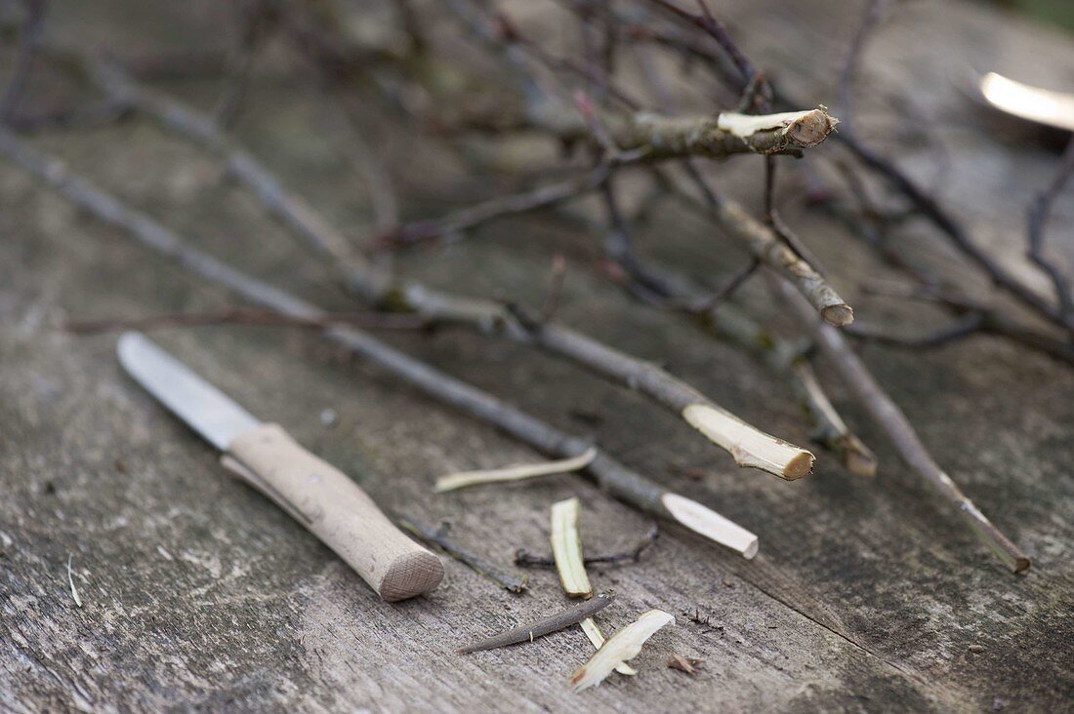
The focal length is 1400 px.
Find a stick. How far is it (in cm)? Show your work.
Location: (476, 308)
Edges: (96, 72), (805, 475)
Span in pixels = sqrt((805 - 96)^2 + (475 - 72)^2) = 816 px
Actual span ≈ 32.7 cm
Depth = focal length * actual span / span in pixels = 1400 * 32.7 / 816 = 56.1 cm
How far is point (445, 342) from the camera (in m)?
0.592
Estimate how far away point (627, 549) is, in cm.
47.3
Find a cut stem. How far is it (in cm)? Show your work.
Location: (898, 428)
Edges: (773, 278), (1018, 571)
Span in pixels = sqrt((1018 - 773)^2 + (571 - 278)^2) = 382 px
Actual span ≈ 13.4 cm
Depth = focal length * actual span / span in pixels = 1400 * 13.4 / 382 = 49.1 cm
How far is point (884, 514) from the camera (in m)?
0.485
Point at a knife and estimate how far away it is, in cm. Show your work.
Location: (287, 473)
Edges: (119, 338), (429, 589)
Span in pixels = sqrt((429 - 119)^2 + (589 - 338)^2) = 399 px
Actual span ≈ 13.6 cm
Depth = focal length * actual span / span in pixels = 1400 * 13.6 / 399 = 47.7 cm
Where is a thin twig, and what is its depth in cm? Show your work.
Location: (246, 320)
Edges: (62, 327), (427, 320)
Span in pixels = sqrt((427 - 62)^2 + (327 - 320)^2) = 365 px
Actual span ≈ 14.9 cm
Depth = focal length * actual span / span in pixels = 1400 * 14.9 / 365 = 57.2 cm
